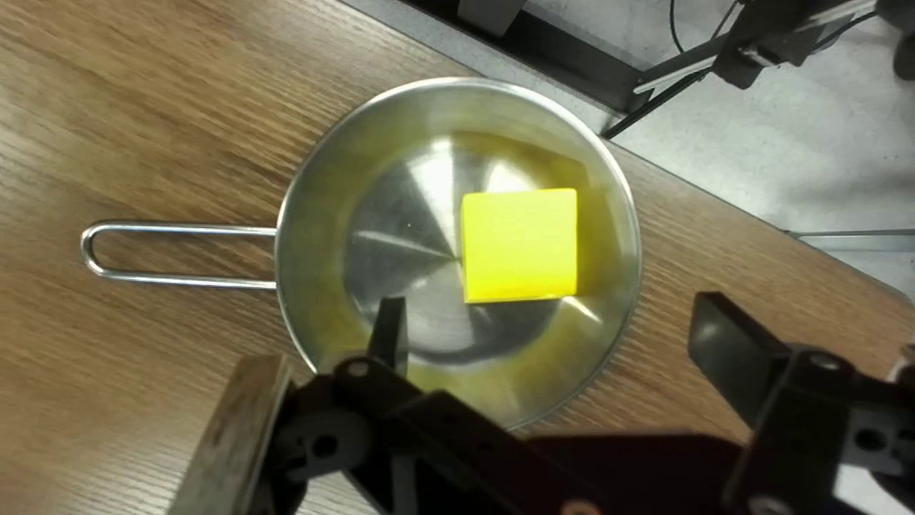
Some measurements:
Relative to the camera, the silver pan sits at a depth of eight inches.
